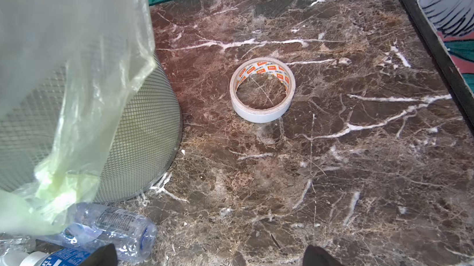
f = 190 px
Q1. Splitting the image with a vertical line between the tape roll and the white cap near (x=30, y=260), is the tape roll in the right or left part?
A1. right

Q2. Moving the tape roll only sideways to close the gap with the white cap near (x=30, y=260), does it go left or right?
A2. left

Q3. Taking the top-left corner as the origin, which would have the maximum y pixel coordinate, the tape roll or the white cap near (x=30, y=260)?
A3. the white cap

